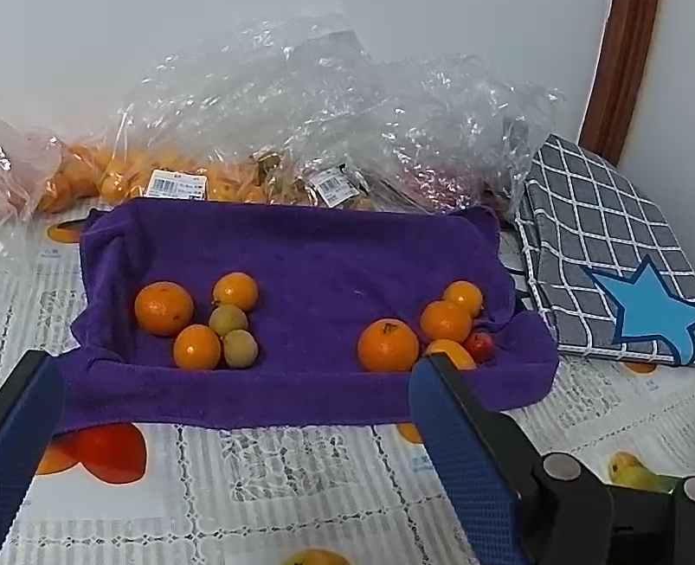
farther target (the point at (x=404, y=15), the point at (x=35, y=448)): the point at (x=404, y=15)
the point at (x=137, y=187) or the point at (x=513, y=408) in front: the point at (x=513, y=408)
the point at (x=57, y=220) or the point at (x=503, y=183) farther away: the point at (x=503, y=183)
the point at (x=51, y=165) depth from viewpoint: 45.1 cm
distance the point at (x=51, y=165) to the point at (x=404, y=15): 44.3 cm
